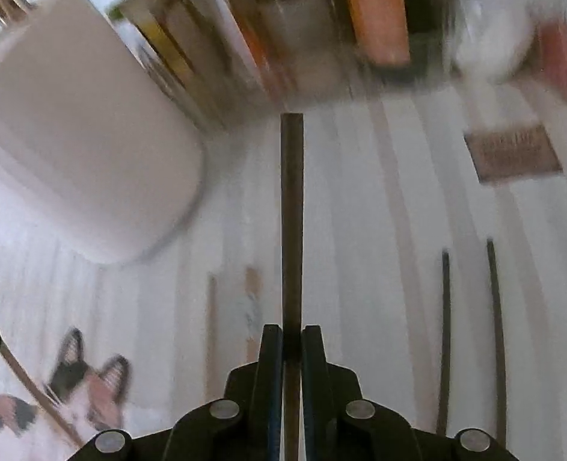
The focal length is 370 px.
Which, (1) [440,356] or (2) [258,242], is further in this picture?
(2) [258,242]

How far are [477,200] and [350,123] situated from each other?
0.413 feet

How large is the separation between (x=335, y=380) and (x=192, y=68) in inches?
11.66

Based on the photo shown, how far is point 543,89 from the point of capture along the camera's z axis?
0.264 m

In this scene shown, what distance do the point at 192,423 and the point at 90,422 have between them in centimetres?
25.9

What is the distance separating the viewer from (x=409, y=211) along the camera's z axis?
0.837 ft

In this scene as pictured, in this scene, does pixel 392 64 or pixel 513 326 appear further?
pixel 392 64

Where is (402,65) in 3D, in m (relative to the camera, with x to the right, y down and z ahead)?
(0.100, -0.142, 0.283)

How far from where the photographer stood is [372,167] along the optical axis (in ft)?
0.920

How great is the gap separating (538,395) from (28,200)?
0.361 m

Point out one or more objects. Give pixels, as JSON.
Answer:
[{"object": "dark chopstick", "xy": [291, 216]}]

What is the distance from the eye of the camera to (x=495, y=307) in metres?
0.207

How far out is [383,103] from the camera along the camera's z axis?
305 mm

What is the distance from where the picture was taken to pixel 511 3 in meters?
0.196

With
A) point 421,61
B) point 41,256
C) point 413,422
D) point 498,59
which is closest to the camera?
point 413,422

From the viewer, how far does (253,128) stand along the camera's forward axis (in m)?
0.334

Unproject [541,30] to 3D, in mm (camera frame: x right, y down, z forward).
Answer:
(204, -162, 211)

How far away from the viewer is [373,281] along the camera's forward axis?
241mm
